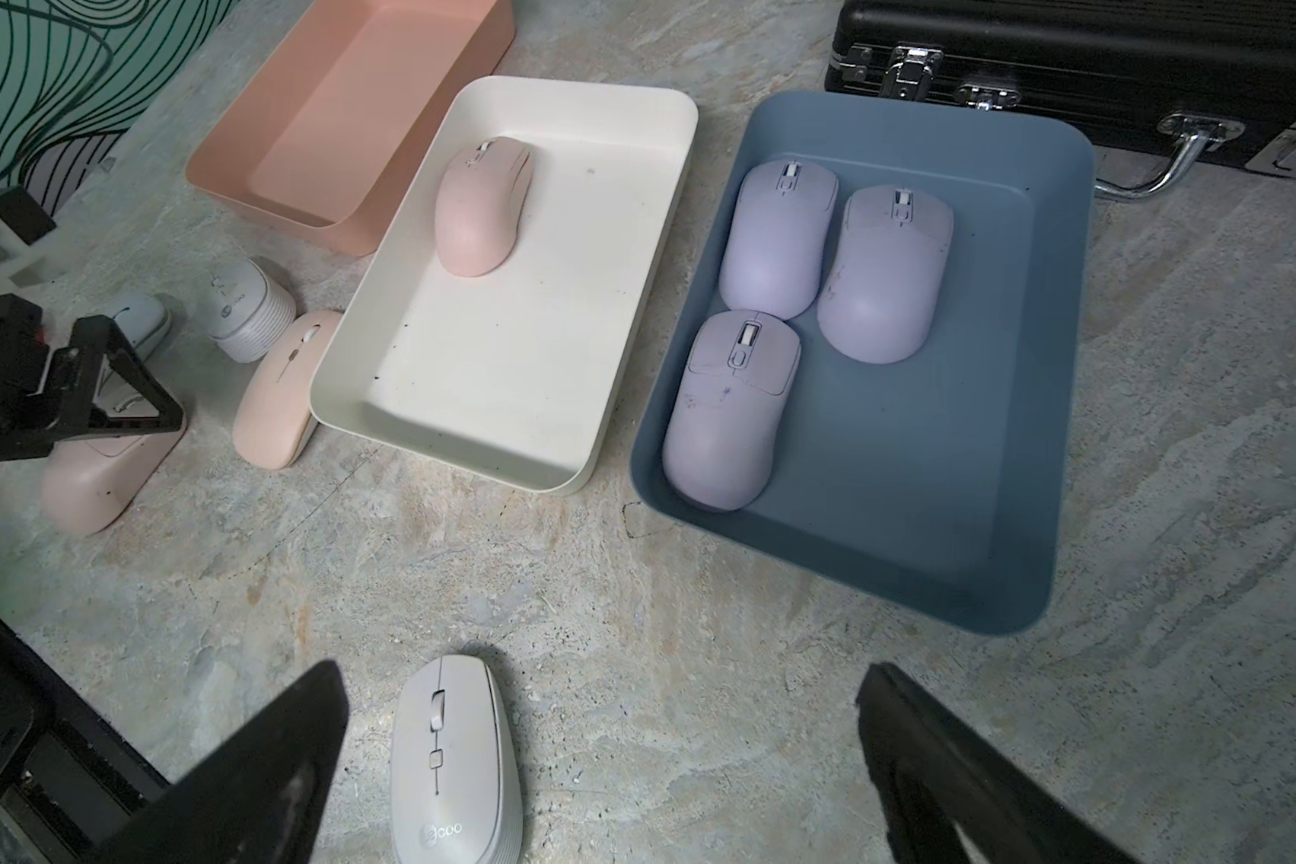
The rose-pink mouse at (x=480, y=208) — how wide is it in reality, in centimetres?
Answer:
6.1 cm.
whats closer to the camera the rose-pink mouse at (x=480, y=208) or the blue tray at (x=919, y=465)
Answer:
The blue tray.
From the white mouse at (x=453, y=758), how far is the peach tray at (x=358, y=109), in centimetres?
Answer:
49.3 cm.
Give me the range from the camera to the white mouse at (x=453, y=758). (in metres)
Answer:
0.242 m.
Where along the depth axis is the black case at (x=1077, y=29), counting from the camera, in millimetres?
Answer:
285 mm.
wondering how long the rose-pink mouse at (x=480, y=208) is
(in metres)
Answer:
0.103 m.
